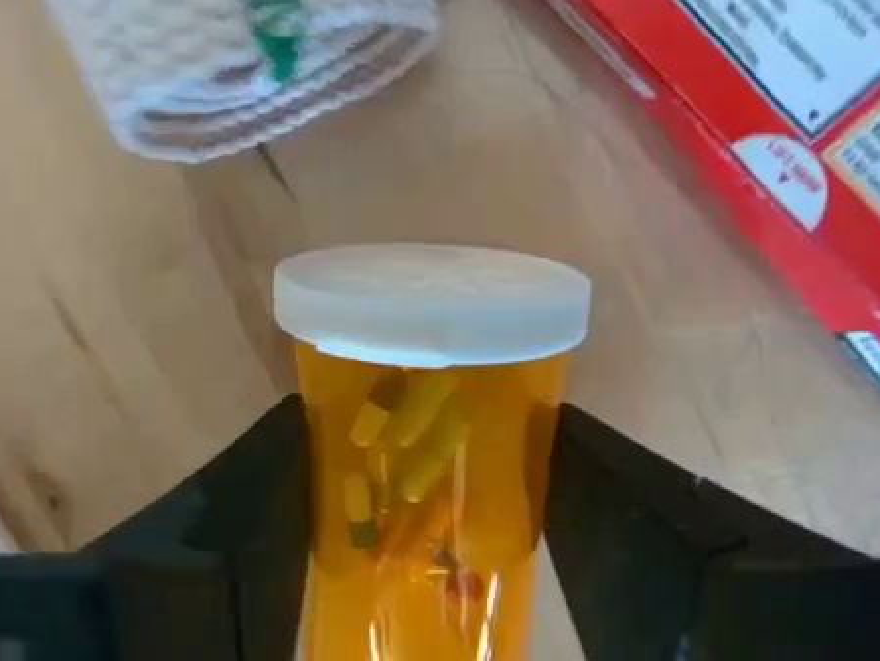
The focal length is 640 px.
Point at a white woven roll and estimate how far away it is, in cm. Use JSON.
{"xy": [245, 50], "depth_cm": 8.1}
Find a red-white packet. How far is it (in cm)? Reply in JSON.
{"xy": [796, 148], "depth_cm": 9.2}
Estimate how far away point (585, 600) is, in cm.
8.4
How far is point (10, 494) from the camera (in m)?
0.150
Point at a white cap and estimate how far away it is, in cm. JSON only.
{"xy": [431, 306], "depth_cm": 7.9}
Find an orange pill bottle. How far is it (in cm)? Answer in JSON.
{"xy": [423, 466], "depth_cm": 8.5}
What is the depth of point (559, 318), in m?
0.083
